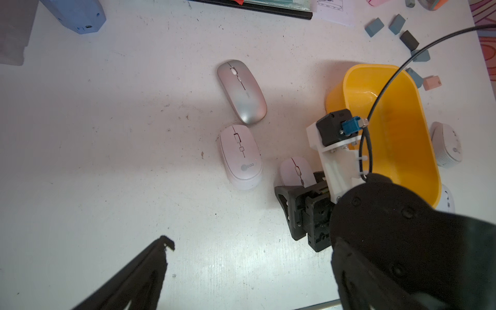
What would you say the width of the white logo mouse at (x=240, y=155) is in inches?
2.3 inches.

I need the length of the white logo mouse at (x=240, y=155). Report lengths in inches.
3.9 inches.

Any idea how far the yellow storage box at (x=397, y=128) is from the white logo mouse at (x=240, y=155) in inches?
13.1 inches.

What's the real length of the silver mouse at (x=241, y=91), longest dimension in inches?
4.4 inches.

